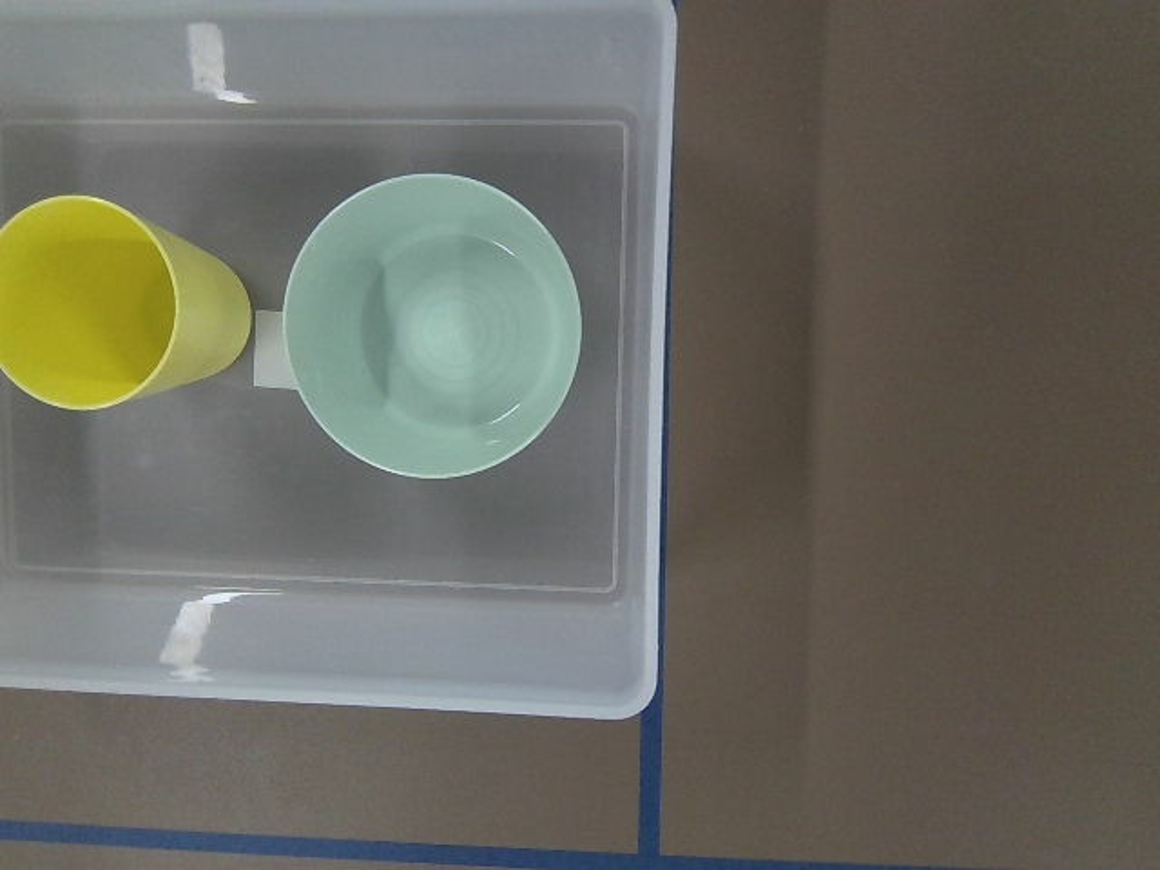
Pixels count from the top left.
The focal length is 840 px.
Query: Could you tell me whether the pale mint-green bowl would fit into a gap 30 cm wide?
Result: yep
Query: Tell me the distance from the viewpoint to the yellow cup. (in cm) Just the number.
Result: 36
